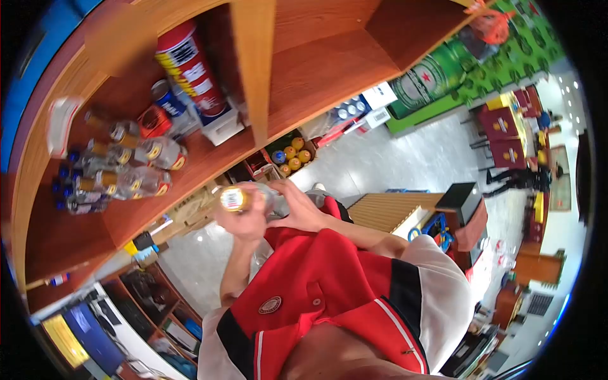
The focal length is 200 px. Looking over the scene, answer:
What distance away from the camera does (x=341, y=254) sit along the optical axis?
31.4cm

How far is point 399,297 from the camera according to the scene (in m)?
0.18

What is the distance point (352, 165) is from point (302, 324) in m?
1.64

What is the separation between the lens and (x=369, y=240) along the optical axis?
0.42 meters

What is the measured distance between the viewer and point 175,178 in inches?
18.80

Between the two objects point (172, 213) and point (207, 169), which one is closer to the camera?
point (207, 169)

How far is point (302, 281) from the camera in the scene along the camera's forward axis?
290 mm

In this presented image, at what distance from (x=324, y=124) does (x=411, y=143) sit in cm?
135.6

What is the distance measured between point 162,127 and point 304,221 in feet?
1.45

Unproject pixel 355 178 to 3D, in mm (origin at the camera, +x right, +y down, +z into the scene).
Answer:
(539, 0, 1668)

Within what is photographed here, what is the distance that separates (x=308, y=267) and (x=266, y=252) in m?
0.24

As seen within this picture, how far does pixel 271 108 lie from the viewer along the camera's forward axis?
1.755 feet

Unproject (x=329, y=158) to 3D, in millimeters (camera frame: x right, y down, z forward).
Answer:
(312, -184, 1707)

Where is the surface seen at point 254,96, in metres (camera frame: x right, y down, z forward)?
(-0.053, -0.110, 0.240)

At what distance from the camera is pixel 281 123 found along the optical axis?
55.0cm

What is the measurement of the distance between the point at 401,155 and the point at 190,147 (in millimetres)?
1861

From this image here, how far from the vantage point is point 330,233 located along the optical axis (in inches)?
15.92

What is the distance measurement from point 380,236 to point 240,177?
98.9cm

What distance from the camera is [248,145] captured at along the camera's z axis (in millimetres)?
501

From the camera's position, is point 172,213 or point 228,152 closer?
point 228,152
